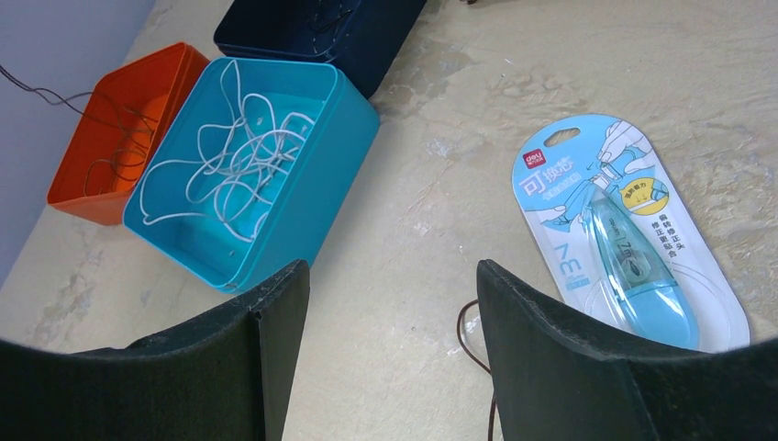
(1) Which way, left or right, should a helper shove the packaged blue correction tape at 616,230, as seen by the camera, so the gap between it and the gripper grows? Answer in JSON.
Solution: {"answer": "right"}
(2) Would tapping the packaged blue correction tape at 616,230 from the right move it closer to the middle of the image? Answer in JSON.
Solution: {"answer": "yes"}
